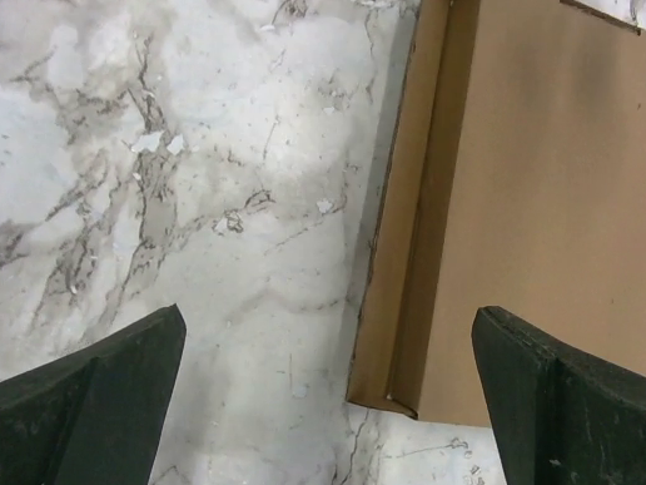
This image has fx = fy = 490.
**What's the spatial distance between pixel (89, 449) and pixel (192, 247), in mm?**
119 mm

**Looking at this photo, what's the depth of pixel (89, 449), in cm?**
9.6 cm

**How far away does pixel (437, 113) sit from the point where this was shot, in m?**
0.228 m

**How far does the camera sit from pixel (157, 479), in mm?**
200 mm

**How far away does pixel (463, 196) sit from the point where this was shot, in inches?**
8.1 in

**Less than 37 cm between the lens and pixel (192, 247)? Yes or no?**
yes

